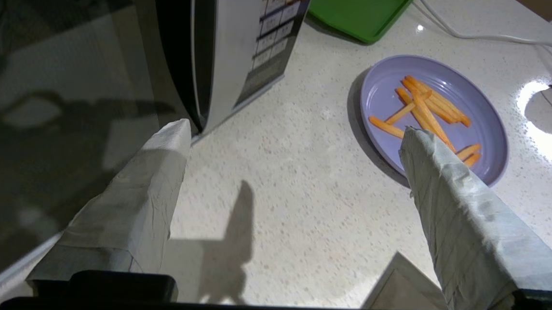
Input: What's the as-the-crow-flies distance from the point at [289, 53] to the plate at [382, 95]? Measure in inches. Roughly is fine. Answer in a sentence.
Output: Taking depth into account, the point at [289, 53] and the plate at [382, 95] are 6 inches apart.
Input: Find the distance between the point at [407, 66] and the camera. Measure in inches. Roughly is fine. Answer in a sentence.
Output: Relative to the camera, the point at [407, 66] sits at a depth of 16 inches.
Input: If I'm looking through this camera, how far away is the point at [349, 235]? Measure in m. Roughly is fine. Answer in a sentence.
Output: Looking through the camera, the point at [349, 235] is about 0.31 metres away.
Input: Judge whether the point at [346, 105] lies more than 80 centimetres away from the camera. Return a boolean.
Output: false
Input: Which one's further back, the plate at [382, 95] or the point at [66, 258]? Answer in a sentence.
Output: Of the plate at [382, 95] and the point at [66, 258], the more remote from the camera is the plate at [382, 95].
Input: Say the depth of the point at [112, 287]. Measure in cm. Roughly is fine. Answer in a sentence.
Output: The estimated depth of the point at [112, 287] from the camera is 6 centimetres.
